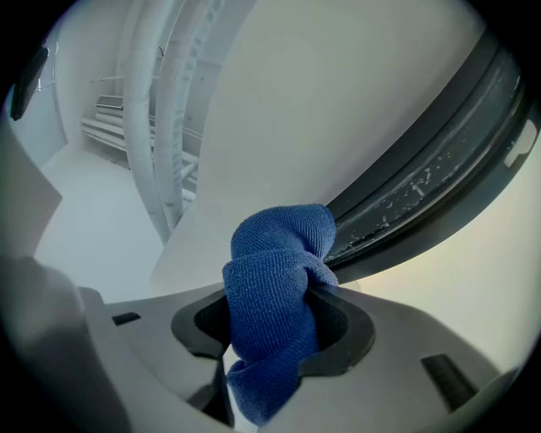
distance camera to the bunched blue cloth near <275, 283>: 6.4 centimeters.
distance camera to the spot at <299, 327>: 6.1 centimeters.
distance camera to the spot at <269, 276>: 6.6 centimeters.
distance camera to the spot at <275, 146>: 20.0 centimeters.
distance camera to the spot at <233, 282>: 6.7 centimeters.
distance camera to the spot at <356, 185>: 21.7 centimeters.
